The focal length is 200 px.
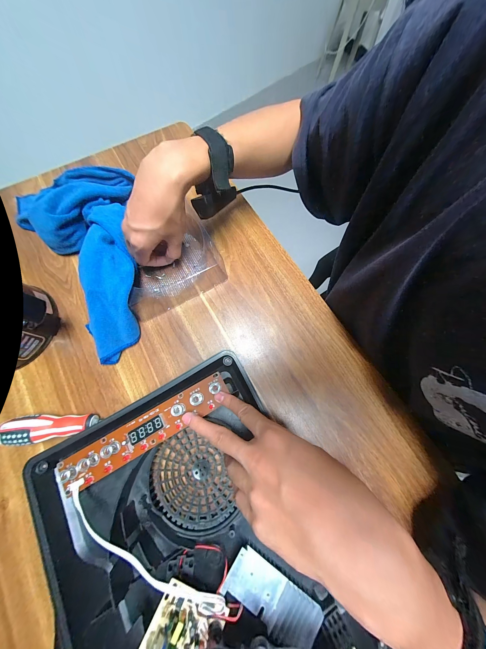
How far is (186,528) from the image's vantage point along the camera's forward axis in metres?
0.24

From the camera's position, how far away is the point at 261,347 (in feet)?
1.06

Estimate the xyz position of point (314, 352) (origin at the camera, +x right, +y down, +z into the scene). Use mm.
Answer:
(113, 43, 320)

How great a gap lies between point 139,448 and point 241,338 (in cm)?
19.1

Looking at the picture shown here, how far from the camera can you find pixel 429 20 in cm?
13.6

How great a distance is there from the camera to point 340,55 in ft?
4.62

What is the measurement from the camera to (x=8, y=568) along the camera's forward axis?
0.796 feet

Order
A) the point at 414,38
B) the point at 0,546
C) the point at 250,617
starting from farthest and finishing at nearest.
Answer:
the point at 0,546 → the point at 250,617 → the point at 414,38

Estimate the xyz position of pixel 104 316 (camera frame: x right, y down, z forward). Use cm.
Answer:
(-19.7, -1.1, 29.0)

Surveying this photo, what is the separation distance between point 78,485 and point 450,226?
430 mm

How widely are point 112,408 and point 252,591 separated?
0.27m

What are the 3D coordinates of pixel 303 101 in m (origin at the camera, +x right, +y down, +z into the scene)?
(0.080, -0.293, 0.269)

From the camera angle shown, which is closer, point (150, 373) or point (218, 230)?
point (150, 373)

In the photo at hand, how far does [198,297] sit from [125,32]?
1.14 m

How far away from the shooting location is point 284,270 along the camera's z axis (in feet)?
1.18

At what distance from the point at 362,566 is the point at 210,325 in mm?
282

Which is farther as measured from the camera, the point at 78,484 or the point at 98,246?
the point at 98,246

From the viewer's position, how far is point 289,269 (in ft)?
1.19

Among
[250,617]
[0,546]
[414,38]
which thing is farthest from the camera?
[0,546]

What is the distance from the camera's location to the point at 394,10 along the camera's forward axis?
125.0cm

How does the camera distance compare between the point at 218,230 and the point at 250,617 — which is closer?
the point at 250,617

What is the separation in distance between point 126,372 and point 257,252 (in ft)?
0.97

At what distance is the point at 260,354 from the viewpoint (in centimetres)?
32.0
